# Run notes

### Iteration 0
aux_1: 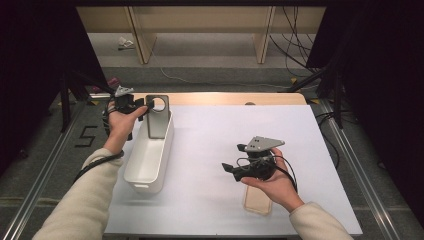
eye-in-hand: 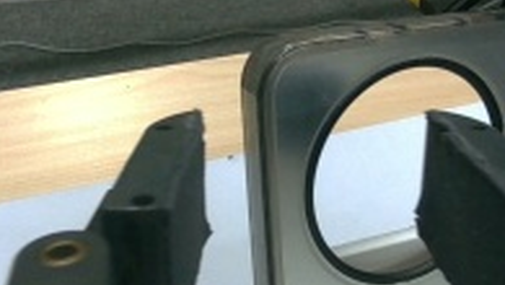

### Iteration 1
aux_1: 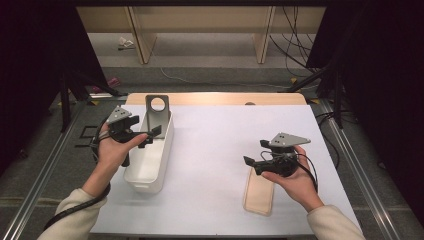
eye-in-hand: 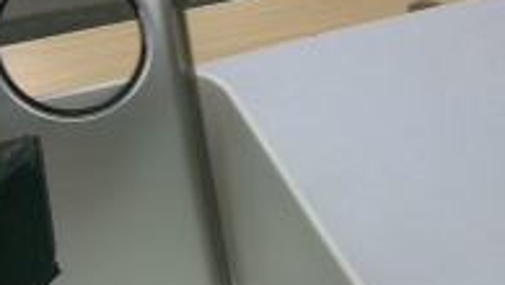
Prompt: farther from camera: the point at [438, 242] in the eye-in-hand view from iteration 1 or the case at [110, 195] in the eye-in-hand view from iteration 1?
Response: the point at [438, 242] in the eye-in-hand view from iteration 1

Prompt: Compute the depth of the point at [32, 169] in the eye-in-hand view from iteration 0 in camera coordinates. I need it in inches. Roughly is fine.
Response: 12 inches

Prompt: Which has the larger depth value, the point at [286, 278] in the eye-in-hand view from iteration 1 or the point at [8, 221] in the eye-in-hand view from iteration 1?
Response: the point at [286, 278] in the eye-in-hand view from iteration 1

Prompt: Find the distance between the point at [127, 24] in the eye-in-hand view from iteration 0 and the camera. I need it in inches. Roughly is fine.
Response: 58 inches

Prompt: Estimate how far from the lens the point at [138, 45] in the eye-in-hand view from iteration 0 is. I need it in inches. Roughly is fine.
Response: 56 inches

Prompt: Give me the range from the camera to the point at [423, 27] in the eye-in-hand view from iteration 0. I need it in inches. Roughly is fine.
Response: 5 inches

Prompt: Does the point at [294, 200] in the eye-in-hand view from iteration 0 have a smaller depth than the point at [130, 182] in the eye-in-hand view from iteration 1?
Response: yes

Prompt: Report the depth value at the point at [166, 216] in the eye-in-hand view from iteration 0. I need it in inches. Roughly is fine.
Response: 3 inches

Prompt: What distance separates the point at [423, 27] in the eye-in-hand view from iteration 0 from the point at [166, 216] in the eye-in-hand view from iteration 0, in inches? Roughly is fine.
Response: 3 inches

